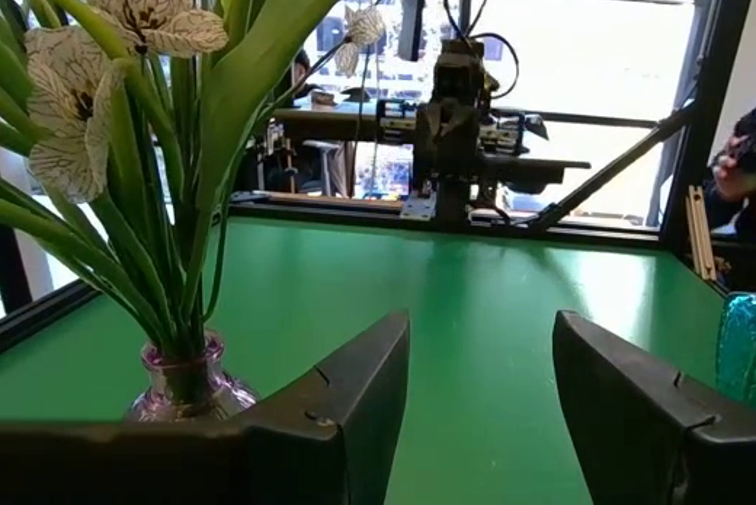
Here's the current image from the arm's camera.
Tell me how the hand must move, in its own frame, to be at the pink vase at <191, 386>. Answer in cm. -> Move the gripper 10.6 centimeters to the left, 5.6 centimeters down and 5.3 centimeters forward.
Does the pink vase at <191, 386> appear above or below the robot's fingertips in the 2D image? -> In the 2D image, the pink vase at <191, 386> is below the robot's fingertips.
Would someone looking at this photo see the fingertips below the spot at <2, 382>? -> No.
